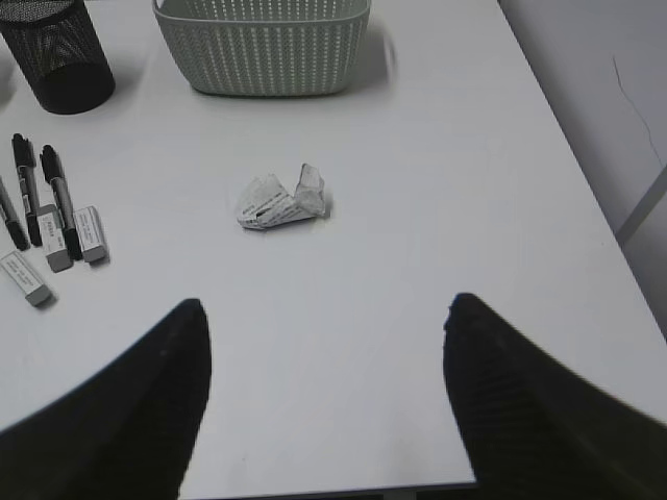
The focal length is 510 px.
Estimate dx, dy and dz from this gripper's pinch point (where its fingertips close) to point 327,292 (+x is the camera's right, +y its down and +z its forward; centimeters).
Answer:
(-0.5, 2.1, 26.4)

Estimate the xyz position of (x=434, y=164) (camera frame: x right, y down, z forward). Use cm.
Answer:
(9.0, -6.1, 46.9)

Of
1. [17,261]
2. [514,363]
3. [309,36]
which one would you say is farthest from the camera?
[309,36]

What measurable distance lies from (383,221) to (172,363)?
34.2cm

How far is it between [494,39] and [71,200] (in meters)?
0.476

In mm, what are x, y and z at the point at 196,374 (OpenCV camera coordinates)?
(-29, 30, 109)

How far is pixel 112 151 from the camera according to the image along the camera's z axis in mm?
473

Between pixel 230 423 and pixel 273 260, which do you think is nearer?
pixel 230 423

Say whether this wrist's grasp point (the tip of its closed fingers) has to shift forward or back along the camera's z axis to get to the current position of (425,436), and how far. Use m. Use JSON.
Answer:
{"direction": "forward", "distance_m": 0.203}

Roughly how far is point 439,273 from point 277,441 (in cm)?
17.0

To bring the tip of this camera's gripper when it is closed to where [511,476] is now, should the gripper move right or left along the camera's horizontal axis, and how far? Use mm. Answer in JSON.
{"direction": "right", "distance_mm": 30}

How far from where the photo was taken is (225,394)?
1.110 feet

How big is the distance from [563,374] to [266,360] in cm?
28.8

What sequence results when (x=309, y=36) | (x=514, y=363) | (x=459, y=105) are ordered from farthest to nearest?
1. (x=459, y=105)
2. (x=309, y=36)
3. (x=514, y=363)

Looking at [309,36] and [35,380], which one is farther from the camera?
[309,36]

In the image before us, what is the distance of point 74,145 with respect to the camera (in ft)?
1.566

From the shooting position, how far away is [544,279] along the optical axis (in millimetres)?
395

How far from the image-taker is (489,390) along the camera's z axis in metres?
0.094

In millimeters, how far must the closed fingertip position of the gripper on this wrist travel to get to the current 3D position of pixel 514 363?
46

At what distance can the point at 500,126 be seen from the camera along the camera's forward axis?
50.1cm

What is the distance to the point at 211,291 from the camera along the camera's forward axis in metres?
0.385

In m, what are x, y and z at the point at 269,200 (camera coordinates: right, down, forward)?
(-0.055, -0.025, 0.427)

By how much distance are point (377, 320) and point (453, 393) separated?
0.258 metres

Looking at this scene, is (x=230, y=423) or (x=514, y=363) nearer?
(x=514, y=363)

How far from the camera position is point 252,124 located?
1.637 ft

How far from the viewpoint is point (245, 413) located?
0.332m

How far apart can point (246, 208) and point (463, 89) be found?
0.877 feet
